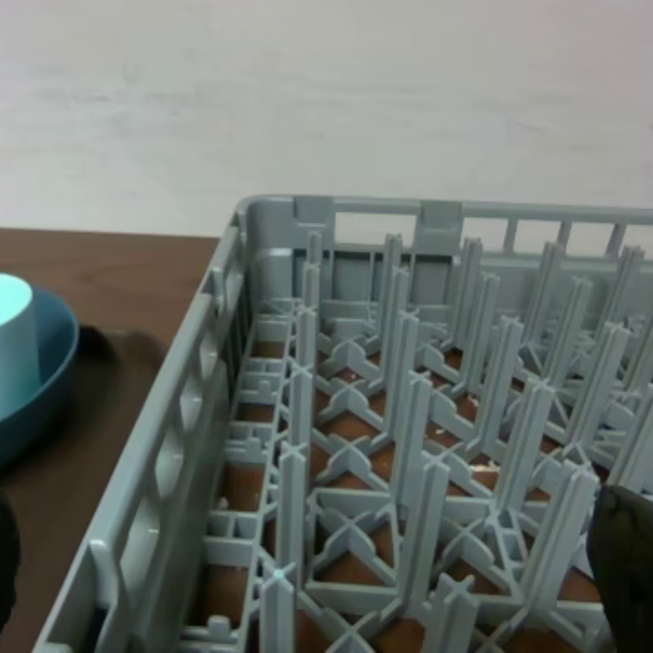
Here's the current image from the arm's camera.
Operator: What lateral direction should the gripper take to approach the pegged grey rack located at (487,399)?
Robot: right
Operator: gripper goes 5 inches forward, fingertips past the pegged grey rack located at (487,399)?
Robot: no
